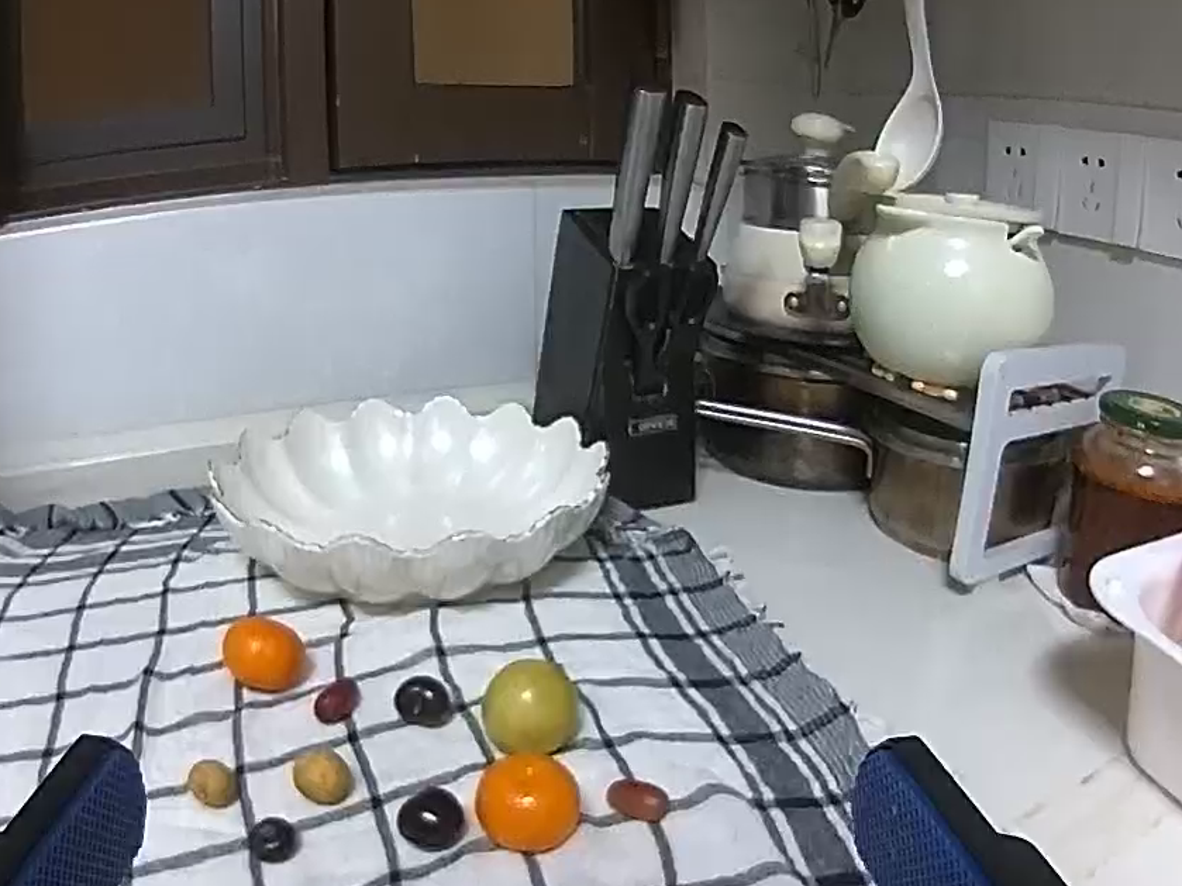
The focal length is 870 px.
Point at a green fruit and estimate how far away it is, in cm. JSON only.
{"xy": [529, 710], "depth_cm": 40.2}
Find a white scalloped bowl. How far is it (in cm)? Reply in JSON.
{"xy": [381, 507], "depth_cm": 69.2}
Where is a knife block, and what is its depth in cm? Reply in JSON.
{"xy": [623, 330], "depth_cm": 63.7}
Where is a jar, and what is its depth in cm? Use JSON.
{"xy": [1139, 469], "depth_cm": 45.7}
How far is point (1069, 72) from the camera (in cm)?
54.0
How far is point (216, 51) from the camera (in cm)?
75.8
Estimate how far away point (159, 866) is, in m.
0.336
